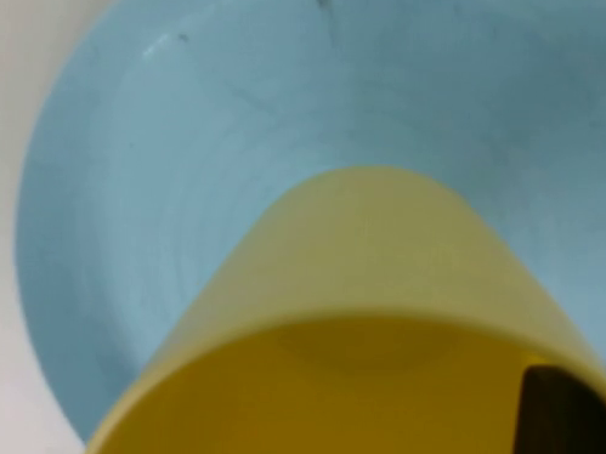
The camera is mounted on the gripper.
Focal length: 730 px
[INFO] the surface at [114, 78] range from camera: 20.0cm
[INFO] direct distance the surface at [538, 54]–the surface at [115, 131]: 11.4cm
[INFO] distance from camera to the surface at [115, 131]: 20.4cm
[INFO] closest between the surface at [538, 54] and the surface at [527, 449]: the surface at [527, 449]
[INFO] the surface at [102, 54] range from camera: 19.8cm
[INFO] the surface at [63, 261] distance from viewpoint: 21.3cm
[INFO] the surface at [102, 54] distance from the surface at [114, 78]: 0.7cm
